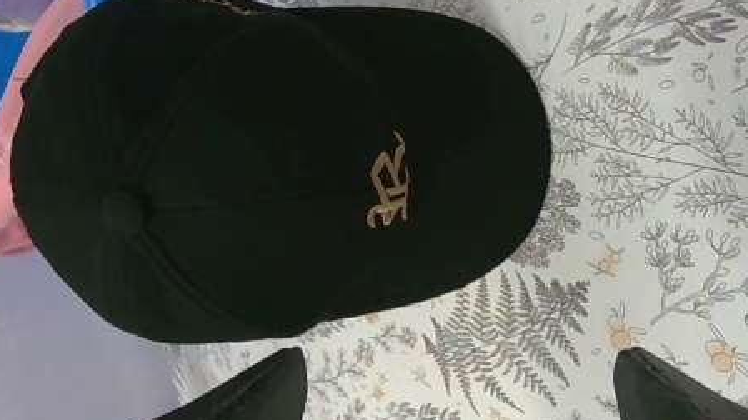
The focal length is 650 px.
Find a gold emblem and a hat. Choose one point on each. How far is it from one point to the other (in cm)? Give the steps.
Gold emblem: pixel (393, 194), depth ≈ 30.9 cm
Hat: pixel (237, 169), depth ≈ 24.9 cm
Offset across the image ≈ 5.4 cm
Depth offset = 30.9 - 24.9 = 6.0 cm
Distance = sqrt(offset across the image^2 + depth offset^2) = sqrt(5.4^2 + 6.0^2) = 8.1 cm
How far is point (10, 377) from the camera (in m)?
0.791
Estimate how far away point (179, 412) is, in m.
0.100
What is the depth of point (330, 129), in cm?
27.9
